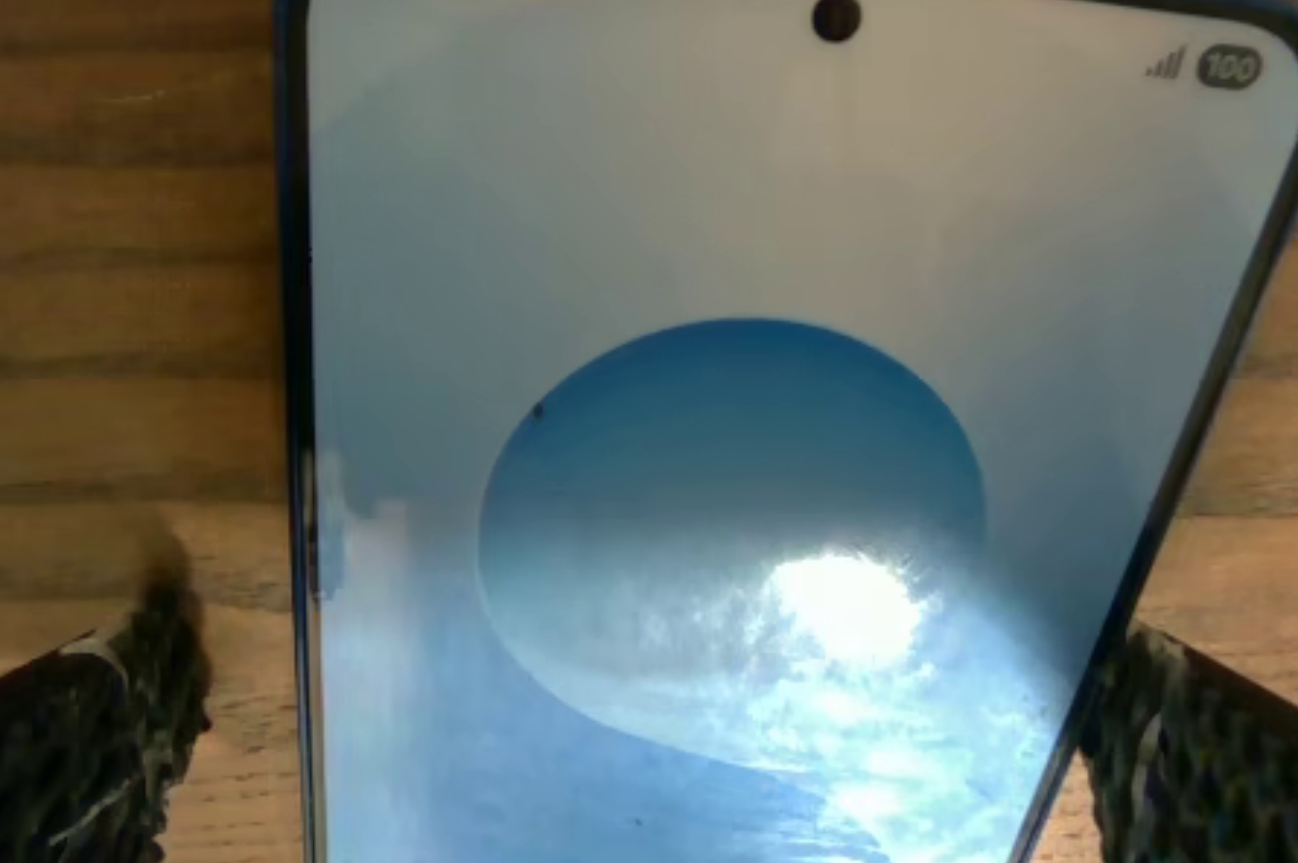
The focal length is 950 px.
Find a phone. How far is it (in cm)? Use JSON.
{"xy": [791, 211], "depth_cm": 7.2}
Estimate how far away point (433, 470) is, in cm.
7.9
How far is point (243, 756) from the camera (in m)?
0.10
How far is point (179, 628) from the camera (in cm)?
9.4
